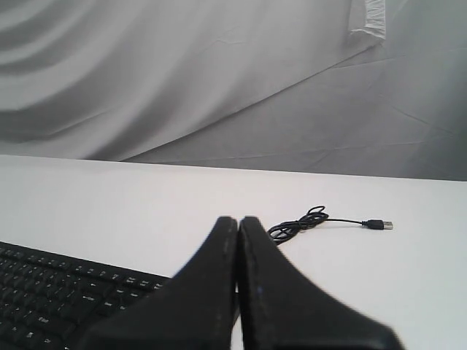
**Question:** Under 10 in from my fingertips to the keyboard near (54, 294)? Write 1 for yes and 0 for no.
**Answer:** 0

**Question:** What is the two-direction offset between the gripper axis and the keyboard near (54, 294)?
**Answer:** left: 7.8 in, down: 8.3 in

